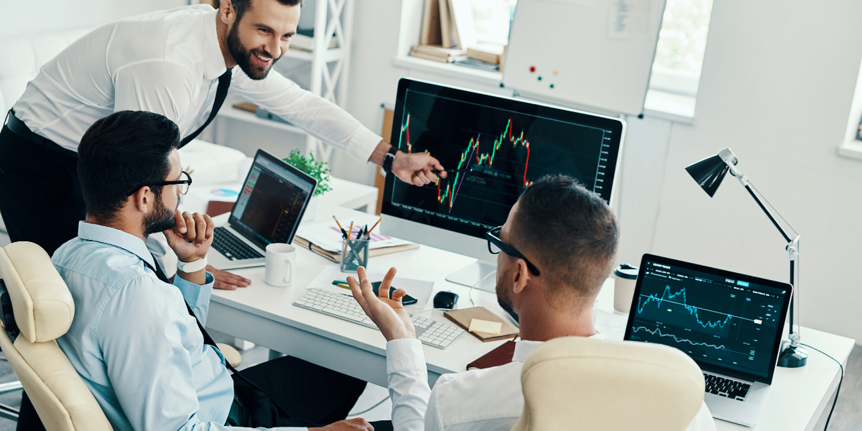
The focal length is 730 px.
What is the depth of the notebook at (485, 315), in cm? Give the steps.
Endpoints: (443, 313), (518, 332)
Actual span ≈ 18.7 cm
Span in pixels = √((518 − 443)² + (332 − 313)²) = 77 px
Distance from the camera = focal length × actual span / span in pixels = 730 × 18.7 / 77 = 177.3 cm
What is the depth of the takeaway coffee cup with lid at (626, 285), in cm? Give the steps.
Endpoints: (628, 263), (617, 310)
Actual span ≈ 12.5 cm
Span in pixels = √((628 − 617)² + (310 − 263)²) = 48 px
Distance from the camera = focal length × actual span / span in pixels = 730 × 12.5 / 48 = 190.1 cm
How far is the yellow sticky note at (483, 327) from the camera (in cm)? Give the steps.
Endpoints: (469, 324), (500, 329)
Actual span ≈ 7.5 cm
Span in pixels = √((500 − 469)² + (329 − 324)²) = 31 px
Distance from the camera = focal length × actual span / span in pixels = 730 × 7.5 / 31 = 176.6 cm
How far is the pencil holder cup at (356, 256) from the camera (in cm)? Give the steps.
Endpoints: (354, 239), (354, 272)
Actual span ≈ 8.9 cm
Span in pixels = 272 − 239 = 33 px
Distance from the camera = focal length × actual span / span in pixels = 730 × 8.9 / 33 = 196.9 cm
